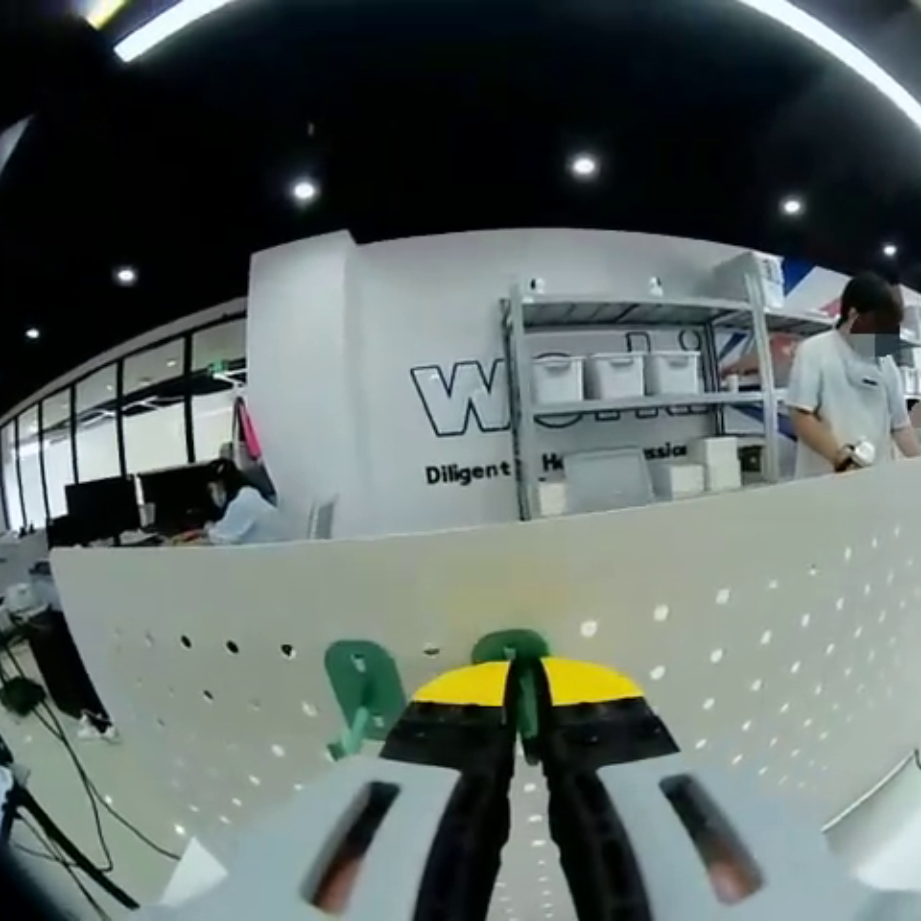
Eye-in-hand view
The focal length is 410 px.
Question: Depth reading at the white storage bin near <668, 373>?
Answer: 79.6 inches

